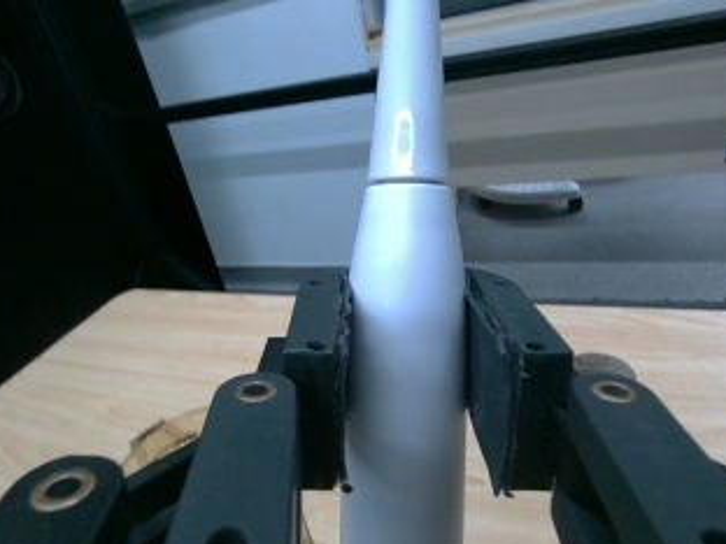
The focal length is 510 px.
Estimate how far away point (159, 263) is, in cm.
151.4
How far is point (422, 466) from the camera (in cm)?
9.1
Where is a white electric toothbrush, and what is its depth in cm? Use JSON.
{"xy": [406, 431], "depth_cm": 9.1}
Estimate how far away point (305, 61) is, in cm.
130.2
